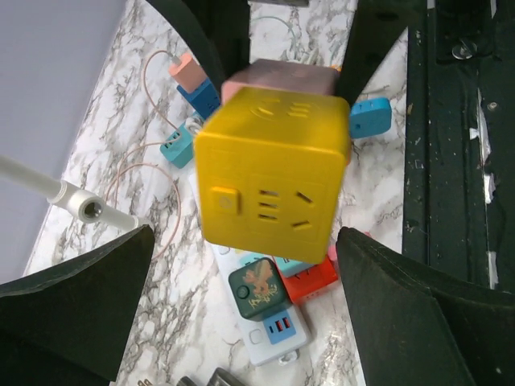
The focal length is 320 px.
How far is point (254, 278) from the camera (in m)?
0.360
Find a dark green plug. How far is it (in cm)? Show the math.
Location: (260, 293)
Opposite edges: (236, 300), (281, 280)
Apparent size = √((281 - 236)² + (300 - 280)²) = 49 px
True size ≈ 5.7 cm
Depth = focal length · true size / apparent size = 320 · 5.7 / 49 = 37.2 cm
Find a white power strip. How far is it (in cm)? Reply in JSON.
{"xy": [263, 351], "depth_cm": 38.2}
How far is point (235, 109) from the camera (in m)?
0.139
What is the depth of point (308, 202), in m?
0.126
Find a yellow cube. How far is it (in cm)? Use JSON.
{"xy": [272, 150], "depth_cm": 11.6}
